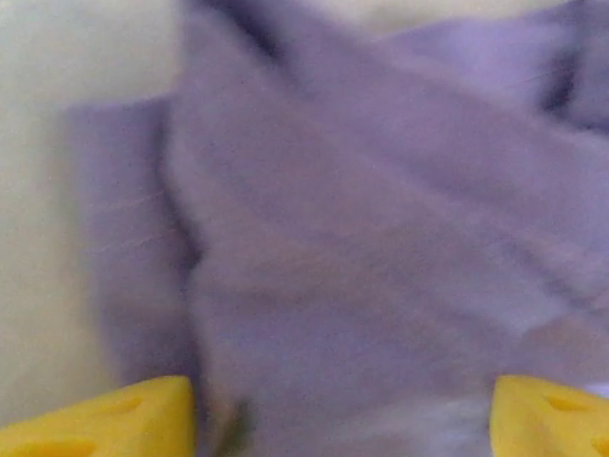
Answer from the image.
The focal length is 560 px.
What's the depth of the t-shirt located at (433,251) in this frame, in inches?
Looks like 3.5 in.
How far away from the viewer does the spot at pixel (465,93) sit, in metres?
Maybe 0.088 m.
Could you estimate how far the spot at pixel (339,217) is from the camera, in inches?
Estimated at 3.4 in.
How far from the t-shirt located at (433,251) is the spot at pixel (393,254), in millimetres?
6 mm
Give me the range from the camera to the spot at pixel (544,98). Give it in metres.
It's roughly 0.111 m from the lens.
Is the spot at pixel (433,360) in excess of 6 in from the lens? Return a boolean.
false
